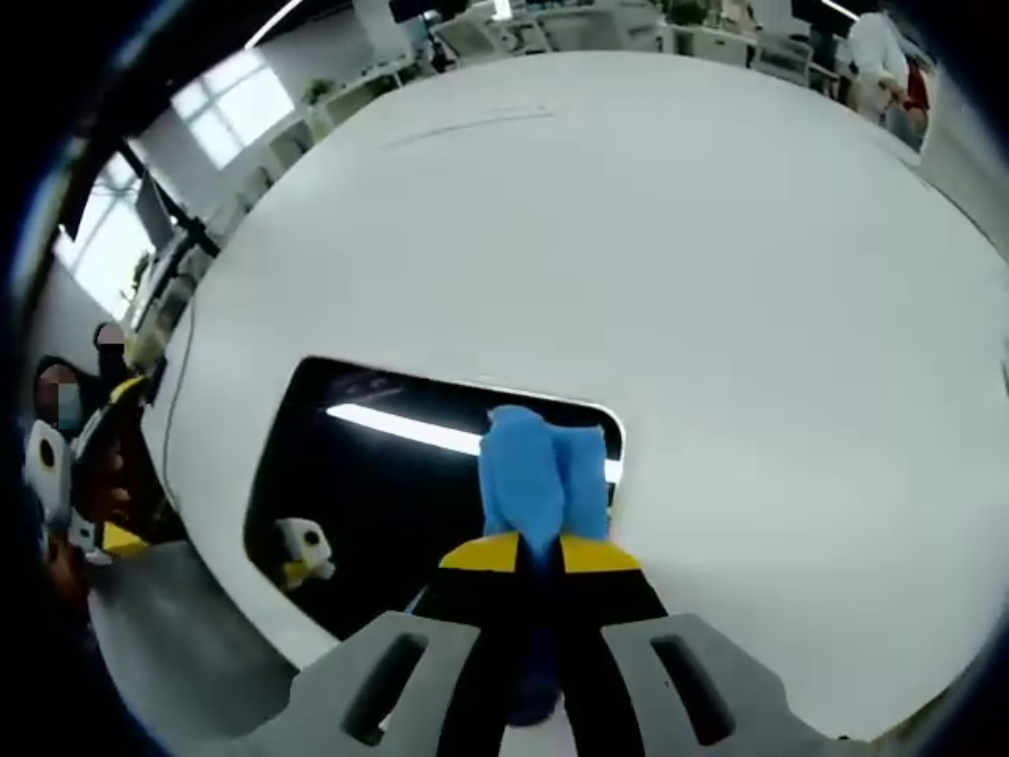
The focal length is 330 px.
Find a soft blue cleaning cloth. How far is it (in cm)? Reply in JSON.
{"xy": [541, 469], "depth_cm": 10.8}
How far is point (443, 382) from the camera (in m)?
0.170
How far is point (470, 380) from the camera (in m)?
0.172
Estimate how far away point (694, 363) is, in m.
0.149
